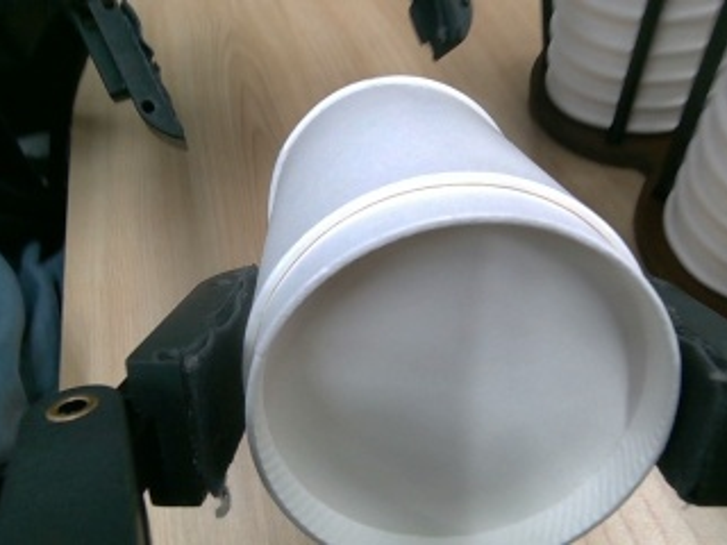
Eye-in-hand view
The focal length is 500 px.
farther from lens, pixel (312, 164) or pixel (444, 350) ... pixel (312, 164)
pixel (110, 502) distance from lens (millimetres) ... 52
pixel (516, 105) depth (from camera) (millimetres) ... 268
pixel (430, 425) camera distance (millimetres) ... 72
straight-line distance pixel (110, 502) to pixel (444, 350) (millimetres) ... 43
